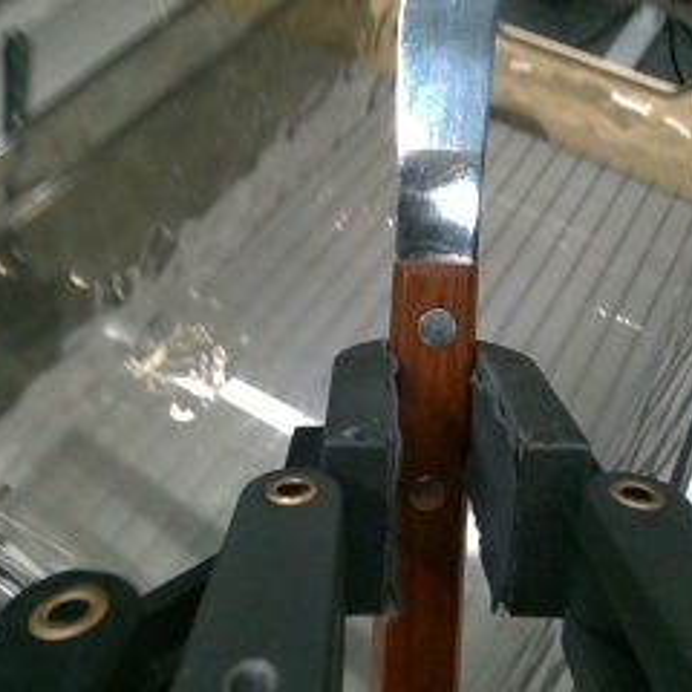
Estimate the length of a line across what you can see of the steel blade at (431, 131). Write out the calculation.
True size ≈ 1.2 cm
Edges: (399, 131), (485, 131)
Size in pixels = 485 - 399 = 86 px
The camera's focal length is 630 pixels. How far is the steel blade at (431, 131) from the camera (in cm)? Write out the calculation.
Distance from the camera = focal length * true size / size in pixels = 630 * 1.2 / 86 = 8.8 cm
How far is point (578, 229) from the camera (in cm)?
24.1
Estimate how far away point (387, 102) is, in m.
0.278
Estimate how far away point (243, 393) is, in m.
0.205
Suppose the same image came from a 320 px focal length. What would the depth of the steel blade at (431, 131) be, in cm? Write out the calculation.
Distance from the camera = focal length * true size / size in pixels = 320 * 1.2 / 86 = 4.5 cm
